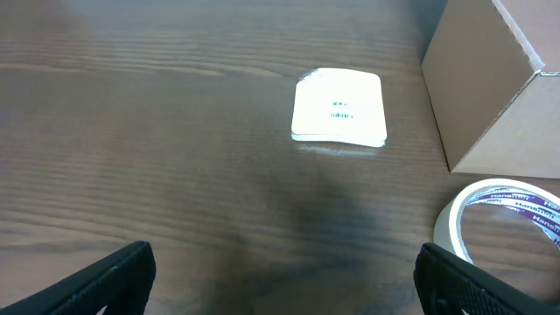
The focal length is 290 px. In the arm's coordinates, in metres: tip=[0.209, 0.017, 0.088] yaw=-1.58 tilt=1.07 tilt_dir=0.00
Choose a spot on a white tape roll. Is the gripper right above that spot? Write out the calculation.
White tape roll: at (512, 193)
Going straight down, the gripper lands at: (284, 303)
Offset right in the picture ~ 0.156 m
Offset up in the picture ~ 0.064 m
Picture right, in the arm's axes = (cos(yaw), sin(yaw)) = (cos(-1.58), sin(-1.58)) = (-0.009, -1.000)
Picture up, in the arm's axes = (-sin(yaw), cos(yaw)) = (1.000, -0.009)
Move = offset right * picture right + offset up * picture up = 0.156 * (-0.009, -1.000) + 0.064 * (1.000, -0.009) = (0.063, -0.157) m
New position = tip + move = (0.209, 0.017) + (0.063, -0.157) = (0.272, -0.140) m
Length of the move = sqrt(0.063**2 + (-0.157)**2) = 0.169 m
Lined up (within 0.02 m)? 0.169 >= 0.02, so no
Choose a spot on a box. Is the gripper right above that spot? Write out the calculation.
Box: at (491, 64)
Going straight down, the gripper lands at: (284, 303)
Offset right in the picture ~ 0.133 m
Offset up in the picture ~ 0.124 m
Picture right, in the arm's axes = (cos(yaw), sin(yaw)) = (cos(-1.58), sin(-1.58)) = (-0.009, -1.000)
Picture up, in the arm's axes = (-sin(yaw), cos(yaw)) = (1.000, -0.009)
Move = offset right * picture right + offset up * picture up = 0.133 * (-0.009, -1.000) + 0.124 * (1.000, -0.009) = (0.123, -0.134) m
New position = tip + move = (0.209, 0.017) + (0.123, -0.134) = (0.332, -0.117) m
Length of the move = sqrt(0.123**2 + (-0.134)**2) = 0.182 m
Lined up (within 0.02 m)? 0.182 >= 0.02, so no
